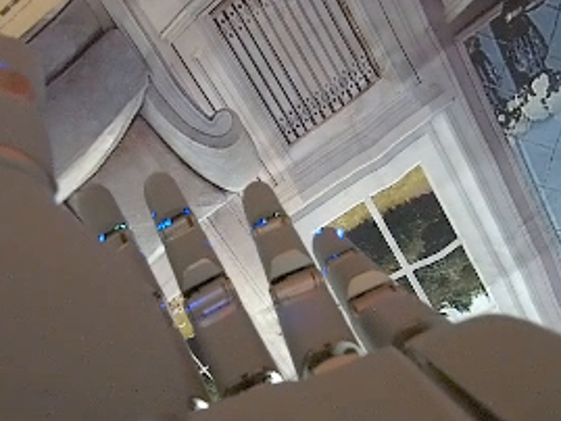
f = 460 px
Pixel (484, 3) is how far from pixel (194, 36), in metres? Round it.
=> 0.35 m
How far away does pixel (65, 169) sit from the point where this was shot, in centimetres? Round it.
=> 62 cm
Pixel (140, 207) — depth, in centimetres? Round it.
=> 66 cm
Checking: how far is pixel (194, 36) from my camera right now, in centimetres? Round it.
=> 60 cm
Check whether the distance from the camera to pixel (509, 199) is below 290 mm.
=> no
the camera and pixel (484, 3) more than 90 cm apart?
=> no
